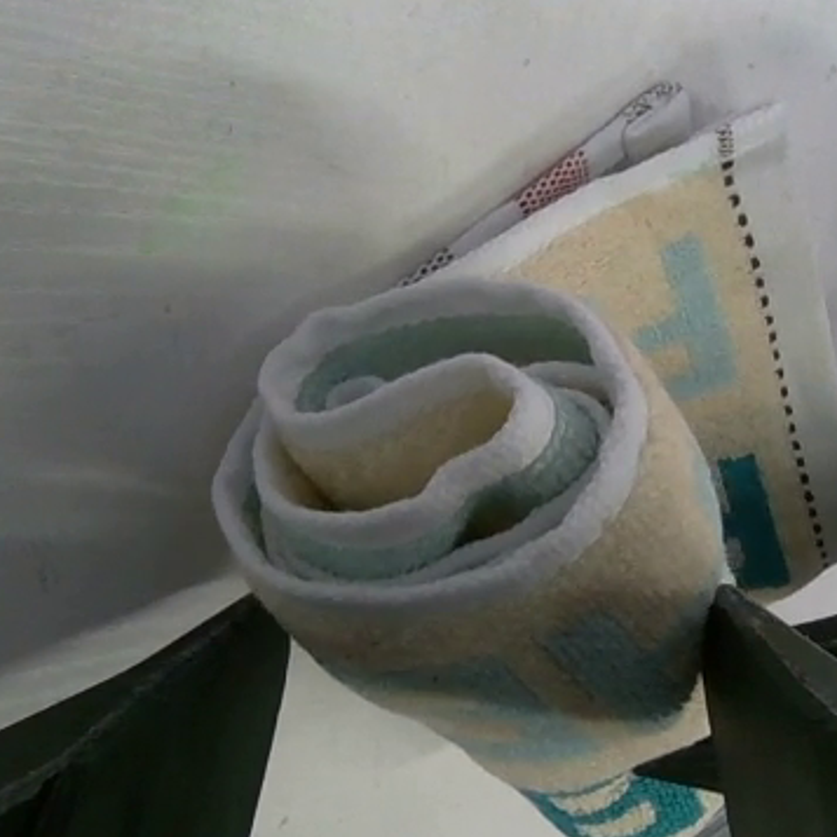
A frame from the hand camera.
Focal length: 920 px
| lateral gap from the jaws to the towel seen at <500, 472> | 0.3 cm to the right. |
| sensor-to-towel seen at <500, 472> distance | 11.0 cm. |
